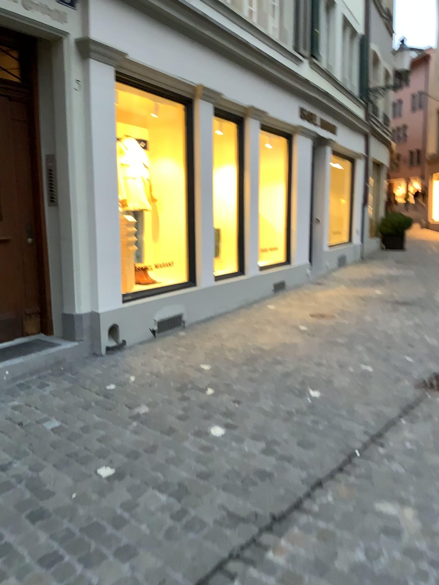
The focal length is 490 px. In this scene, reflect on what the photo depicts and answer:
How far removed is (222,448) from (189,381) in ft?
3.48

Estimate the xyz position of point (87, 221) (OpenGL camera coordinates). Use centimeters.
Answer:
(-118, 58, -434)

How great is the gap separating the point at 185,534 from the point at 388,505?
940mm

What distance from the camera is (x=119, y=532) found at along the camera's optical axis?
2061mm

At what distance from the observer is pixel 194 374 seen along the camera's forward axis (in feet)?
12.9

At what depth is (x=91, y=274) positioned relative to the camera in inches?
173

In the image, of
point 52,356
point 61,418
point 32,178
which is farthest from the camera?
point 32,178

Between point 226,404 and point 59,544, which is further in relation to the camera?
point 226,404

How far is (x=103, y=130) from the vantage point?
14.1 feet

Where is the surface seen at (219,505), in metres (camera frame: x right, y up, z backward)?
(0.00, -1.02, -2.27)

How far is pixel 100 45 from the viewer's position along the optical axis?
4.20 metres

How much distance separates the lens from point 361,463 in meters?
2.61

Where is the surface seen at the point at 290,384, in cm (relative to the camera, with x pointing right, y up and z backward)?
(56, -76, -377)

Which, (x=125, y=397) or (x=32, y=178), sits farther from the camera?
(x=32, y=178)

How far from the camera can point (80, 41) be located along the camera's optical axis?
4.10 metres

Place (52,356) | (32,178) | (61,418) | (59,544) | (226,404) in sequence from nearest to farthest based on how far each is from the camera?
(59,544) → (61,418) → (226,404) → (52,356) → (32,178)

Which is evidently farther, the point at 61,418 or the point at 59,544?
the point at 61,418

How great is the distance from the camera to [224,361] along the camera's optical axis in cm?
428

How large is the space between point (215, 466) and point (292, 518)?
55 centimetres

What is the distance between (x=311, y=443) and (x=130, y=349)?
2275 mm

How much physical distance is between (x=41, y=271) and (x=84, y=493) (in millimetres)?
2690

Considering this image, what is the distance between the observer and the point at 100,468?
255cm

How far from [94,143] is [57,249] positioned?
3.31 feet
